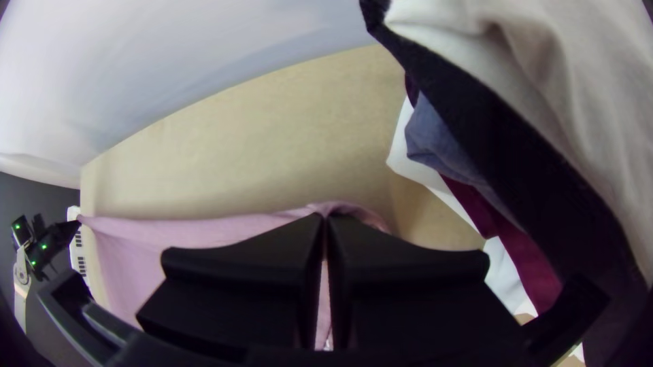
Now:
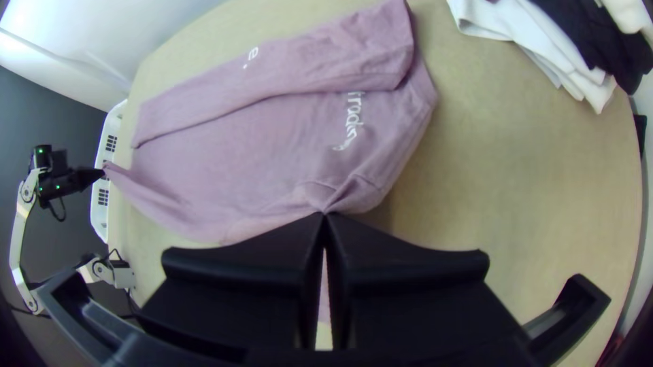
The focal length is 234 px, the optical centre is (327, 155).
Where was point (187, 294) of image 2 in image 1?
on the gripper
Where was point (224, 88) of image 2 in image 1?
hidden
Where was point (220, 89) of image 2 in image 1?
hidden
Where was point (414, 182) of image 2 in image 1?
out of view
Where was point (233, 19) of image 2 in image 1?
[150, 188]
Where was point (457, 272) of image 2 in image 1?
on the gripper
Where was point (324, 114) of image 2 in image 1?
out of view
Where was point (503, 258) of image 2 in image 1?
out of view
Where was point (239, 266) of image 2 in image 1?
on the gripper
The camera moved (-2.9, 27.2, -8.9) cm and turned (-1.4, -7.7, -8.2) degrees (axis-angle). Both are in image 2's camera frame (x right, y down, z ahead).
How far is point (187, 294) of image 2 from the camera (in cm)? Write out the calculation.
Match in image 1: it moves with the camera, so can't triangulate
Estimated depth ≈ 3.3 cm
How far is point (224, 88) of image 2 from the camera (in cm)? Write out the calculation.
Match in image 1: hidden, so can't triangulate
Estimated depth ≈ 30.0 cm
